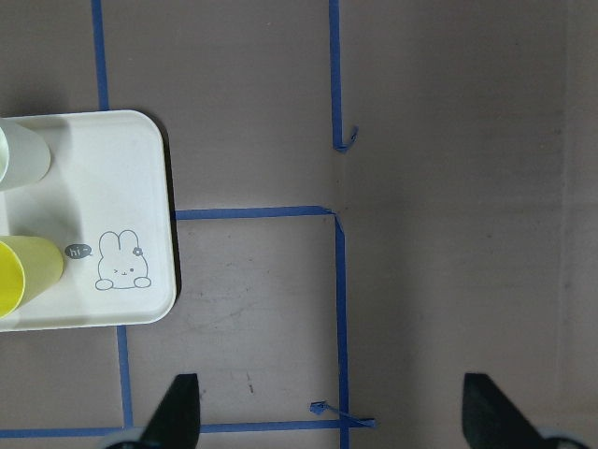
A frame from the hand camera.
- fingertip line-up move for the paper cup at pixel (23, 149): 27.1 cm to the left, 10.1 cm up
- gripper advance needed to reach the paper cup at pixel (23, 149): 25.0 cm
